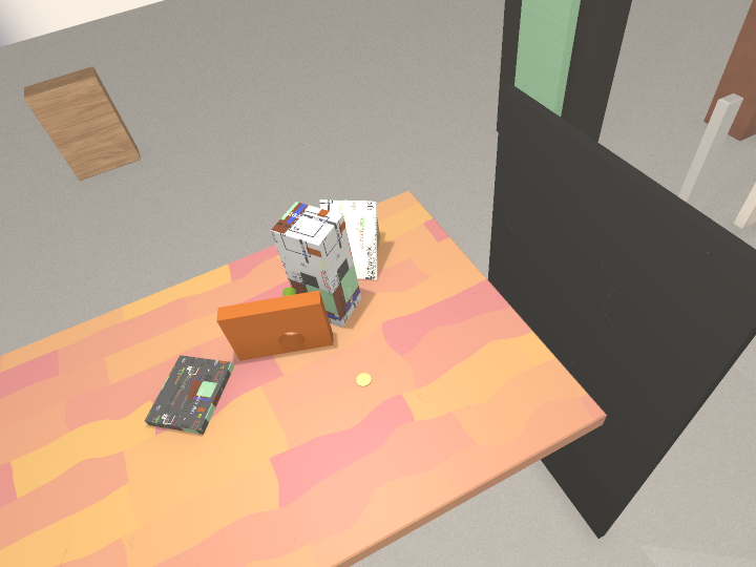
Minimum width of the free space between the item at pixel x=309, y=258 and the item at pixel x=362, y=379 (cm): 9 centimeters
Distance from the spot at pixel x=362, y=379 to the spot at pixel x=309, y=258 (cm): 18 centimeters
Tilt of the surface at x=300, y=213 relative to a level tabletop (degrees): 0 deg
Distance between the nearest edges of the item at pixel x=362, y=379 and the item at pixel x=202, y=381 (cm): 18 centimeters
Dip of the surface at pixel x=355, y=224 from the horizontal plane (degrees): 59 deg
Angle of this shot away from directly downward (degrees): 41 deg
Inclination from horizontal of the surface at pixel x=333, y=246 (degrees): 90 deg
